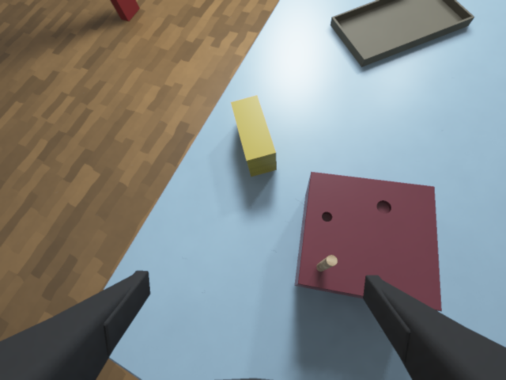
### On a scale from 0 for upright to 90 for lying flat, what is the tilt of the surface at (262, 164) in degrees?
0

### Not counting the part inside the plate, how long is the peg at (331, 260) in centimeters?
4

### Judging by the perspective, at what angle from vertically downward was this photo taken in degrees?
22

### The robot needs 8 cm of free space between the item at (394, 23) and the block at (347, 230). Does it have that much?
Yep.

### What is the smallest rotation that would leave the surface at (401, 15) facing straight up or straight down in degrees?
0

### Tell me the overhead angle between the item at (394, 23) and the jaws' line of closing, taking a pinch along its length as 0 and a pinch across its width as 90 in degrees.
22

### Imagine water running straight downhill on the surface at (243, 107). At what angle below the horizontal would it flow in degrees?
0

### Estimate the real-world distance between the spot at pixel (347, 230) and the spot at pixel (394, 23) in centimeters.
28

